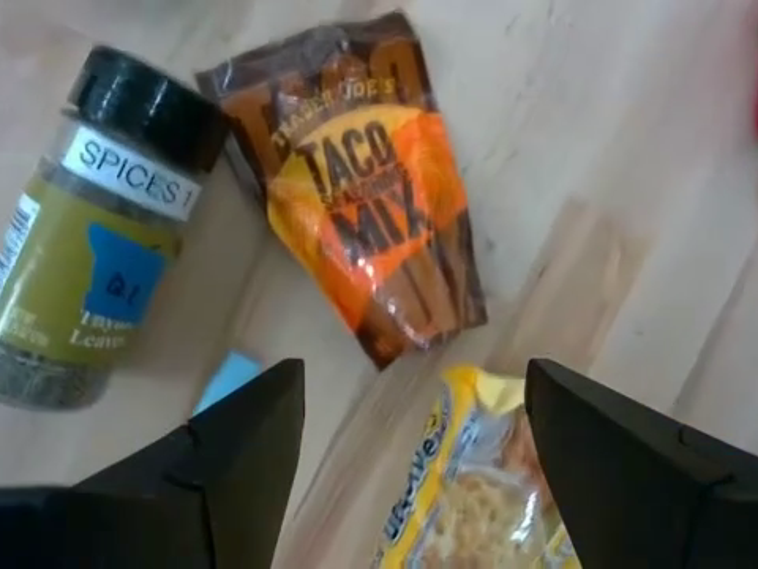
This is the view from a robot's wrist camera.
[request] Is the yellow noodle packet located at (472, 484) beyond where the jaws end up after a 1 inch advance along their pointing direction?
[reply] Yes.
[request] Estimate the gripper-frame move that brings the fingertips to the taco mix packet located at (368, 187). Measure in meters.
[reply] 0.012 meters to the left, 0.029 meters up and 0.076 meters forward.
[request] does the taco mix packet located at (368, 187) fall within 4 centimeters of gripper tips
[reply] No.
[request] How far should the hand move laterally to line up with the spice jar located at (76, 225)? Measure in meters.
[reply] 0.091 meters to the left.
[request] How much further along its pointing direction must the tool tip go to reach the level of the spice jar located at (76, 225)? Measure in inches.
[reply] 1.5 inches.
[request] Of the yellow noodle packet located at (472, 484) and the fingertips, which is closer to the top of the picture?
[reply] The fingertips.
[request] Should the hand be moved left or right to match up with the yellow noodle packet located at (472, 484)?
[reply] Right.
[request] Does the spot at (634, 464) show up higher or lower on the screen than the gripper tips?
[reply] Lower.
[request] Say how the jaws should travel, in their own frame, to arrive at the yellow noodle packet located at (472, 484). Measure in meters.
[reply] 0.024 meters to the right, 0.068 meters down and 0.046 meters forward.
